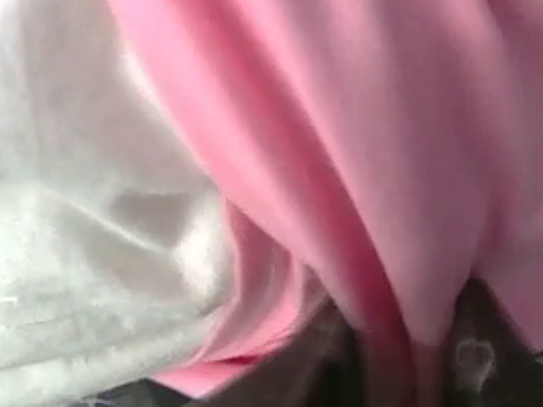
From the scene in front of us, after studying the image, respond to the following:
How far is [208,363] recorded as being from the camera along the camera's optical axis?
16.0 centimetres

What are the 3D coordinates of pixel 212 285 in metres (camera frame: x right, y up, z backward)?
(-0.009, -0.014, -0.152)

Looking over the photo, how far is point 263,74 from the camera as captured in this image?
124mm

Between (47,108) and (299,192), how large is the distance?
4.7cm

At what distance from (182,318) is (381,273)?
0.043 metres

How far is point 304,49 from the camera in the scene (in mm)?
121

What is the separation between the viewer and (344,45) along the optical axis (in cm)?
12.0

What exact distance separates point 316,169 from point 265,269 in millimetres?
27

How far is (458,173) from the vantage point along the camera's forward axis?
128 millimetres

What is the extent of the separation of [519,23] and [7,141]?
8.3cm

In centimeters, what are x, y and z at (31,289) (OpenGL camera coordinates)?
(-4.1, -1.5, -16.9)

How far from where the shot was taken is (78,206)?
155mm

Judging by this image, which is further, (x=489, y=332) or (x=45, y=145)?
(x=45, y=145)

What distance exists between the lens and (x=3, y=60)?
0.149 m

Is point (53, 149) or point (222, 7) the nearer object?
point (222, 7)

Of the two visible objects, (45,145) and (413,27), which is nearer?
(413,27)

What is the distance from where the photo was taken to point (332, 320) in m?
0.119

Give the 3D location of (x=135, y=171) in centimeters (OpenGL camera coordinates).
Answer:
(-2.1, 0.5, -15.0)

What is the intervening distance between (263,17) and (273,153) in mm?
19

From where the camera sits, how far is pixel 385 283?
129 millimetres
